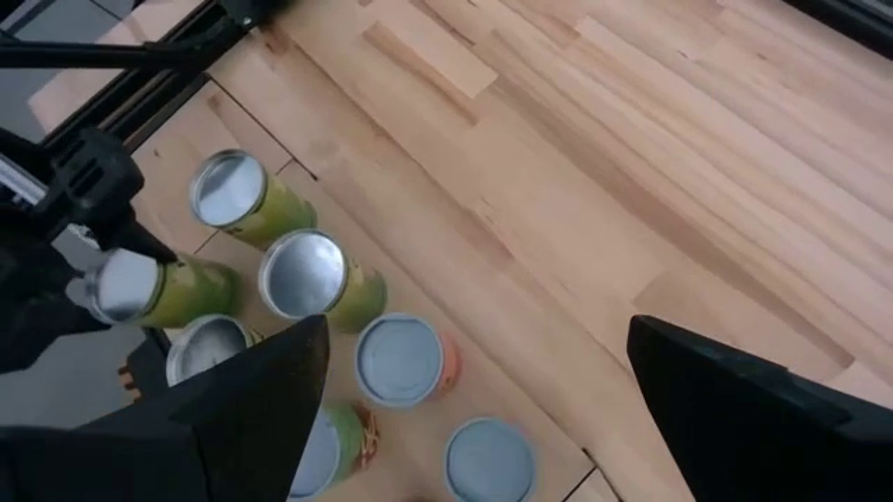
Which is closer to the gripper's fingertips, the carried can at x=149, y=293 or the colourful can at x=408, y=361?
the colourful can

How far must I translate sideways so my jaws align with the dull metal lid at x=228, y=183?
left 18.8 cm

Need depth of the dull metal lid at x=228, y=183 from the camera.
36.9 cm

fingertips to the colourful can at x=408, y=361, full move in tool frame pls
left 3.5 cm, then down 12.6 cm, then forward 17.4 cm

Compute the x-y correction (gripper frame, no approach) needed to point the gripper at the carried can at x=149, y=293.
left 23.6 cm, then down 9.4 cm

